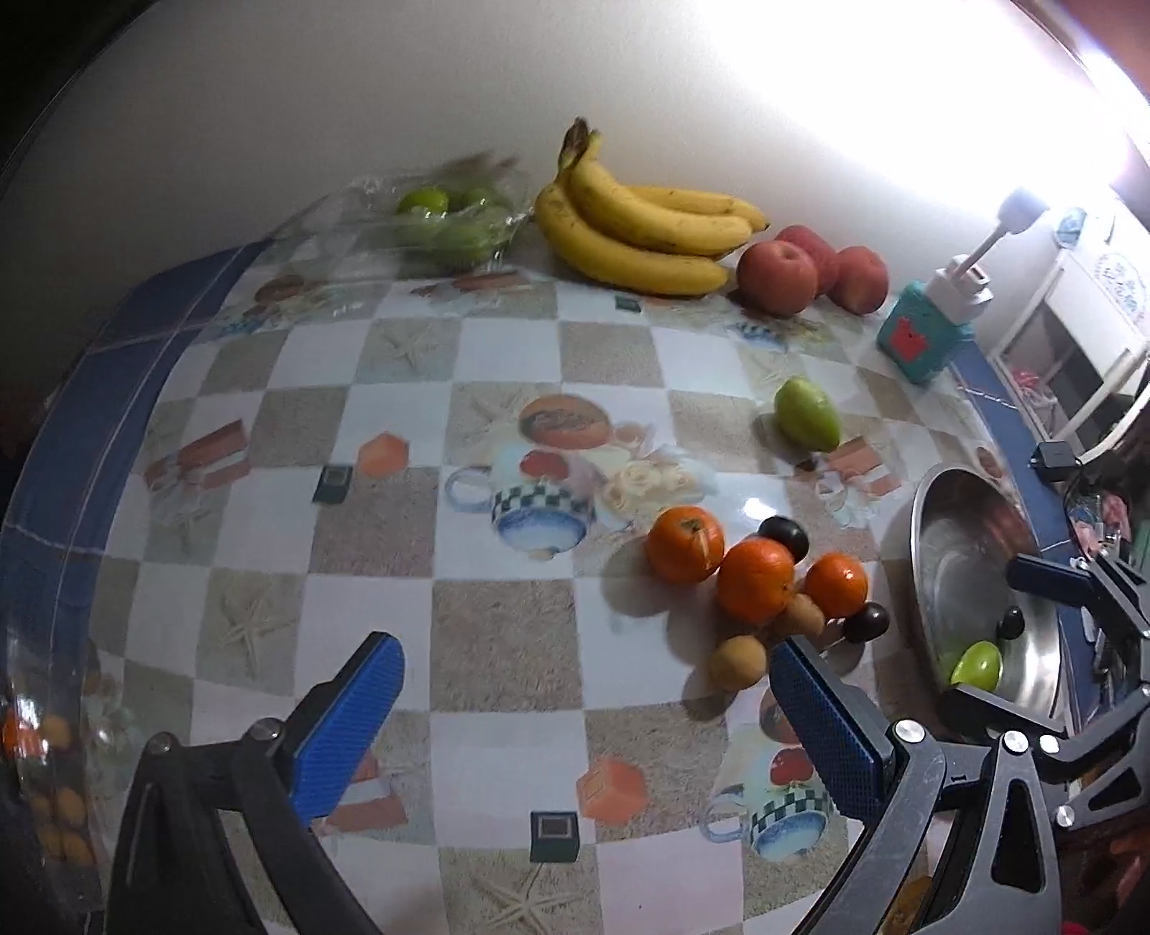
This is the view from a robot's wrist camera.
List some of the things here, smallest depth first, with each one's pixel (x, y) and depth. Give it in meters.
1. brown longan fruit: [740, 662]; 0.178 m
2. dark purple grape: [872, 621]; 0.194 m
3. dark purple grape: [784, 530]; 0.213 m
4. green fruit: [804, 413]; 0.250 m
5. clear plastic bag: [356, 232]; 0.291 m
6. green fruit: [458, 244]; 0.292 m
7. yellow banana bunch: [644, 239]; 0.301 m
8. red apple: [778, 277]; 0.315 m
9. green fruit: [480, 195]; 0.323 m
10. green fruit: [433, 199]; 0.324 m
11. red apple: [824, 257]; 0.348 m
12. red apple: [862, 286]; 0.364 m

